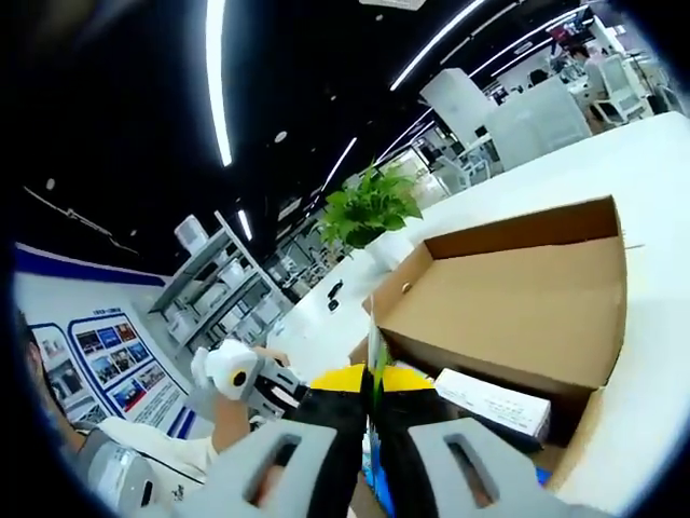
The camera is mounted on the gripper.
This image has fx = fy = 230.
Q1. Point (247, 169) and point (473, 295): distance?
A: 285.1 inches
B: 563.0 inches
C: 144.4 inches
D: 1111.5 inches
A1. C: 144.4 inches

Q2. Report the depth difference of point (265, 413) with respect to point (325, 391).
A: 4.1 inches
B: 14.8 inches
C: 9.6 inches
D: 6.3 inches
A2. D: 6.3 inches

Q3. Which of point (499, 183) and point (467, 198) is at the front, depth-wise?
A: point (499, 183)
B: point (467, 198)
A3. A: point (499, 183)

Q4. Is point (247, 169) or is point (483, 290) the farther one from the camera?
A: point (247, 169)
B: point (483, 290)
A4. A: point (247, 169)

Q5. What's the distance to point (473, 295) from the camera position?
A: 3.1 inches
B: 5.3 inches
C: 8.9 inches
A5. C: 8.9 inches

